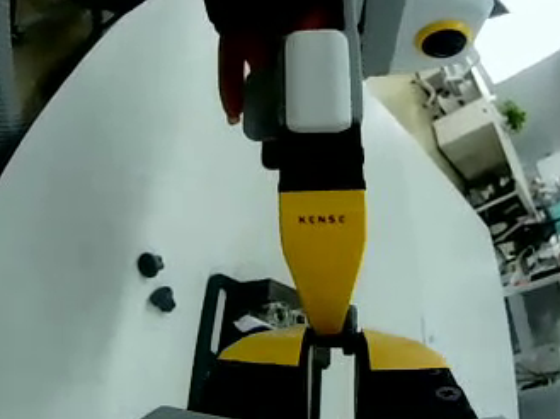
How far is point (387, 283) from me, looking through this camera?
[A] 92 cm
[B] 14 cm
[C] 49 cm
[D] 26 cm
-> C
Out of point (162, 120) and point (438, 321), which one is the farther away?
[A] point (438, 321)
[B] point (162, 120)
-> A
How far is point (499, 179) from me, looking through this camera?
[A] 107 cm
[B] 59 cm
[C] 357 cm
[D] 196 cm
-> C
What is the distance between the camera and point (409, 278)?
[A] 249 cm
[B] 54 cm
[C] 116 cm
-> B
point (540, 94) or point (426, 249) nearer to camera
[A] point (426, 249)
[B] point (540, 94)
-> A
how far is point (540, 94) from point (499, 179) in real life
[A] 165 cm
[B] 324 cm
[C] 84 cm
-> A
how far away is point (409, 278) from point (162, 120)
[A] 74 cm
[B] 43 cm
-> B
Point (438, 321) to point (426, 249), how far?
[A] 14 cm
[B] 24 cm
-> A
